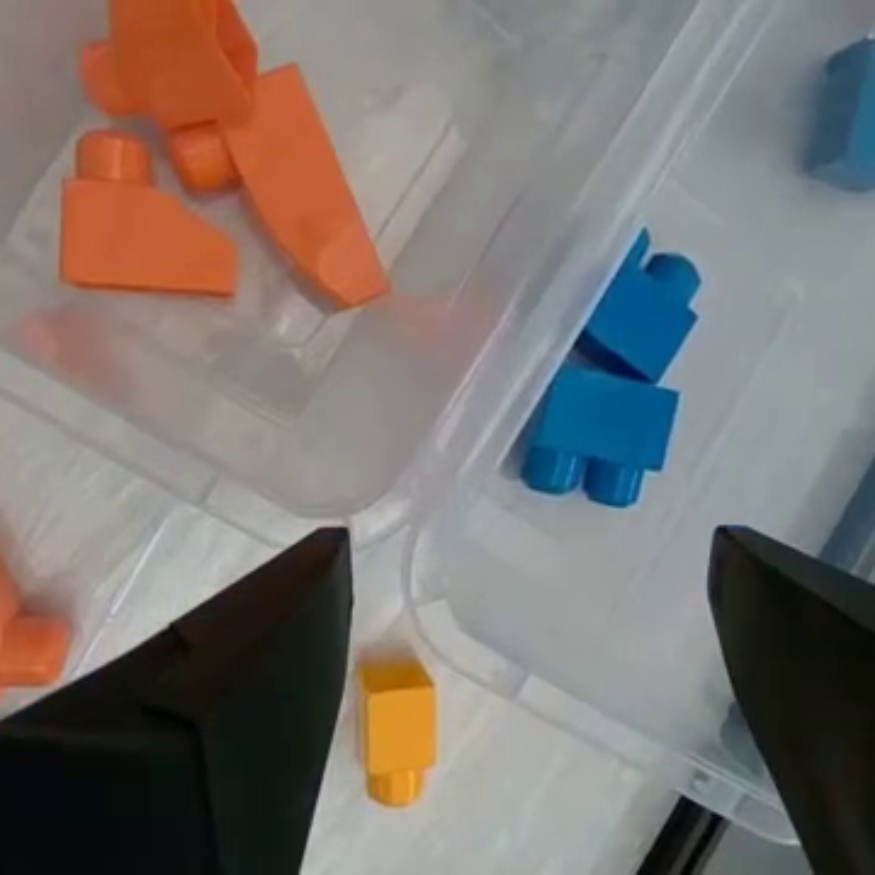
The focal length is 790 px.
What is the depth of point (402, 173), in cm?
36.0
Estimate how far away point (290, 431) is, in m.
0.36
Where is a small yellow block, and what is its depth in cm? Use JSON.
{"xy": [399, 725], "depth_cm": 34.7}
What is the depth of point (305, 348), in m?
0.35
